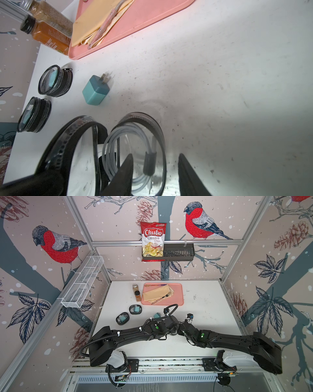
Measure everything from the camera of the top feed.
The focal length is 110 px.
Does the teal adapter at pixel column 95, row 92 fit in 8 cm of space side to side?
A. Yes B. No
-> A
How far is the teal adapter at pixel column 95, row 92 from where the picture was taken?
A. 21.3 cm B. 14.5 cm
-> A
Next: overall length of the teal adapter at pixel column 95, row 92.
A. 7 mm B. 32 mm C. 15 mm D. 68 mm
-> D
